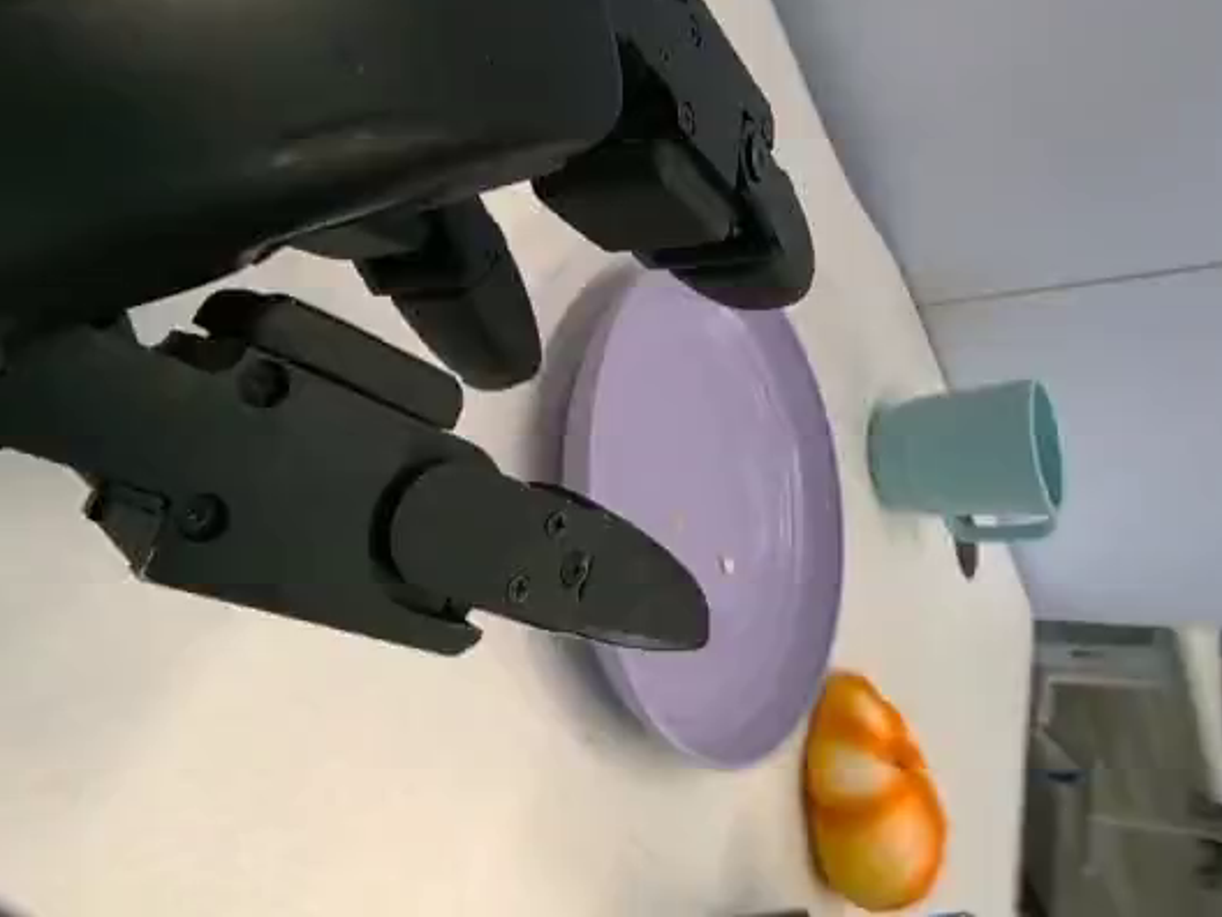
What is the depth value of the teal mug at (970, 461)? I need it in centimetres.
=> 51.0 cm.
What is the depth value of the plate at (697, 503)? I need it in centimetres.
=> 37.8 cm.
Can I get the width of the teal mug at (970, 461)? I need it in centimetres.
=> 11.1 cm.
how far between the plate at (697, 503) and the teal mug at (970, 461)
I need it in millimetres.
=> 210 mm.
